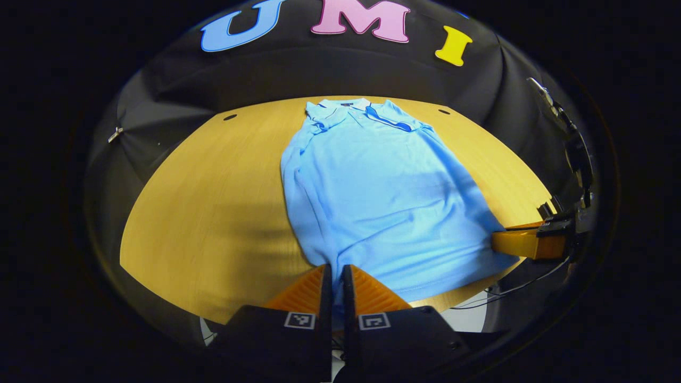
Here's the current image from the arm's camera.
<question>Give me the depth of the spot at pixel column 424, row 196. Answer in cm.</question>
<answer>20.7 cm</answer>
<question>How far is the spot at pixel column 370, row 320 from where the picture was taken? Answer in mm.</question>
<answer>57 mm</answer>
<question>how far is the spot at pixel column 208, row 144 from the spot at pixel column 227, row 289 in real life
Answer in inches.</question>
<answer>15.5 in</answer>
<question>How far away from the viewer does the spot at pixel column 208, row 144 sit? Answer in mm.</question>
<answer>320 mm</answer>
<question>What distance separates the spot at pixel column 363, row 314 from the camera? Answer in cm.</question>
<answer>6.9 cm</answer>
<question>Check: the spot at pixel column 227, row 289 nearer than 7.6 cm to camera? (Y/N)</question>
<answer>N</answer>
